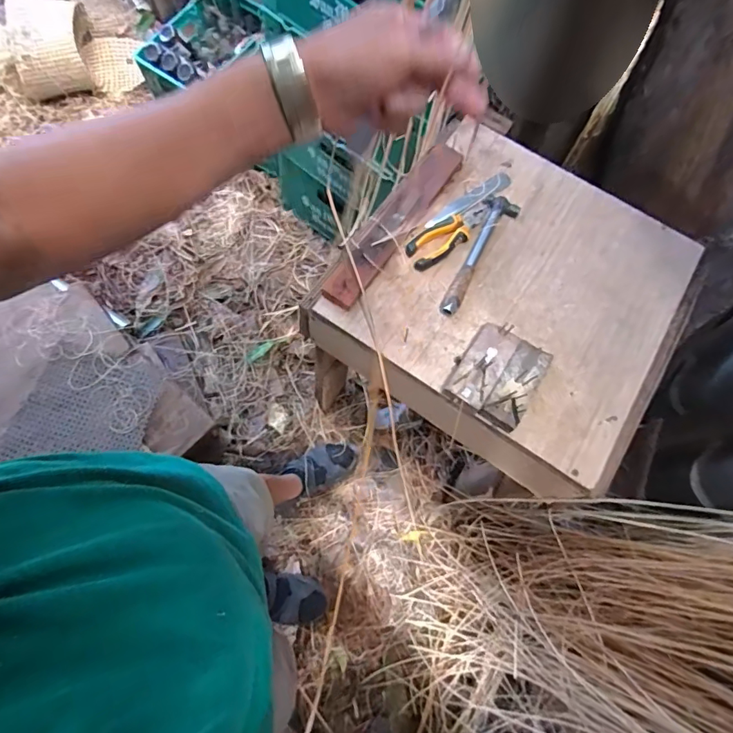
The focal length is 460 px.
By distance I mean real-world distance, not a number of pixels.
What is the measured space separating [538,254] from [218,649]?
68.1cm

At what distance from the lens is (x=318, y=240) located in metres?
1.509

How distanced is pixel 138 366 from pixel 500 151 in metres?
0.965

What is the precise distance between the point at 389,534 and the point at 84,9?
2217mm

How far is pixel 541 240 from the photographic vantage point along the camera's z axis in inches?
29.47

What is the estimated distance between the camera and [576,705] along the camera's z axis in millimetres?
875

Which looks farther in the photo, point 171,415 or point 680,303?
point 171,415

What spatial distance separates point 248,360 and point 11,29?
1.440m

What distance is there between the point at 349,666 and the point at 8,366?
44.04 inches

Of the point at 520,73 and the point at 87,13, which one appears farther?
the point at 87,13

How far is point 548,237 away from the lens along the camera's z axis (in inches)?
29.58

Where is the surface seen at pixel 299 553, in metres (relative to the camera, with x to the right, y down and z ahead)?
(-0.177, 0.496, 1.217)

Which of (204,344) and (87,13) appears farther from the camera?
(87,13)

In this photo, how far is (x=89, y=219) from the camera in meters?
0.320

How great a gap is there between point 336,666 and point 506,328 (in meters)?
0.967

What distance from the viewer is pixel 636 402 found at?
67.0 cm

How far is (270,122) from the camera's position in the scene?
1.076ft

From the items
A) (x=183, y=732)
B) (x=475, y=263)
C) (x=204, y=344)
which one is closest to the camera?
(x=183, y=732)

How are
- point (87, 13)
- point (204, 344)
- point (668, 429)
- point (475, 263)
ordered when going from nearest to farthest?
1. point (475, 263)
2. point (668, 429)
3. point (204, 344)
4. point (87, 13)

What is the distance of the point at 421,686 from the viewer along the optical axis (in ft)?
3.631

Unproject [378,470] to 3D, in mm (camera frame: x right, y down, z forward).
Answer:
(33, 291, 1284)

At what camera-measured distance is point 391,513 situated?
4.086 ft

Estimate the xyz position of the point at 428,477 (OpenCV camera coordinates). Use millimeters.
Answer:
(174, 315, 1301)
